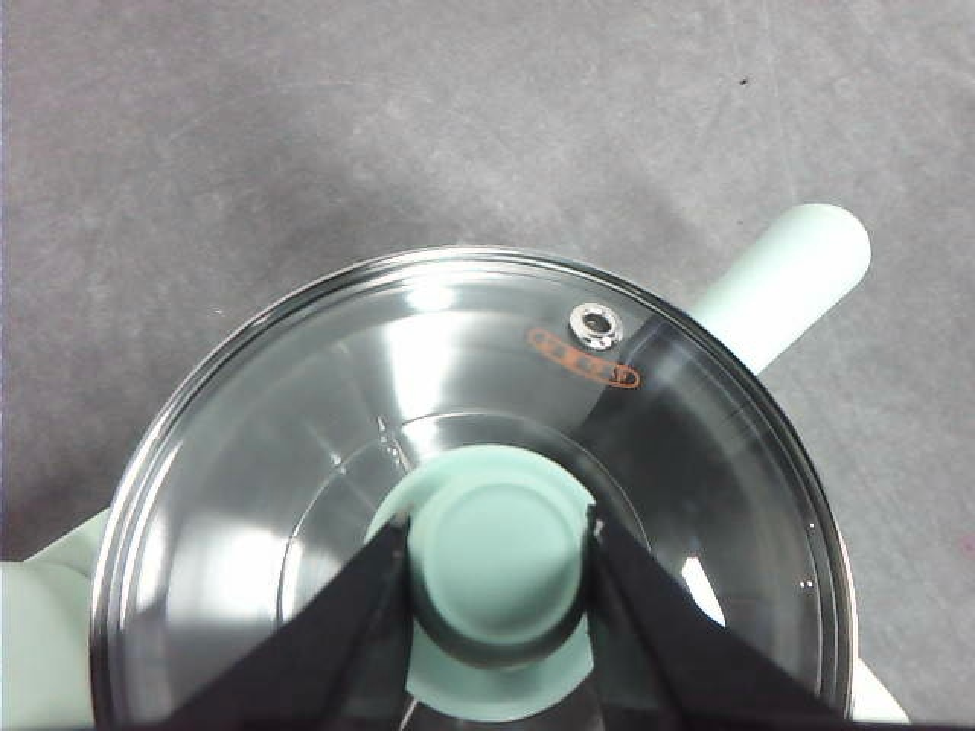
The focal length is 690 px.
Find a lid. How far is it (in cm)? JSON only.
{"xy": [340, 402], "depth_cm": 16.5}
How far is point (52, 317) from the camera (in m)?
0.309
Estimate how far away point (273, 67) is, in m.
0.363
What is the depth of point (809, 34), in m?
0.401
